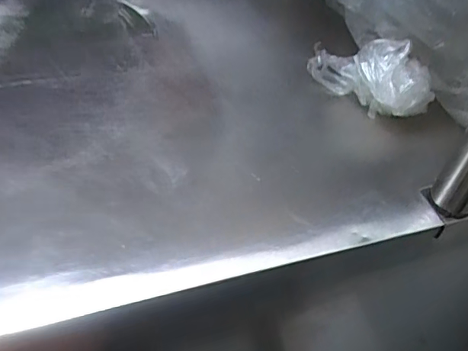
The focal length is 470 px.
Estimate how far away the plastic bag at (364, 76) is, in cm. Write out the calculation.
Endpoints: (311, 76), (428, 69)
Actual size: about 12.5 cm
Size in pixels = sqrt((428 - 311)^2 + (76 - 69)^2) = 117 px
Distance = focal length * actual size / size in pixels = 470 * 12.5 / 117 = 50.2 cm
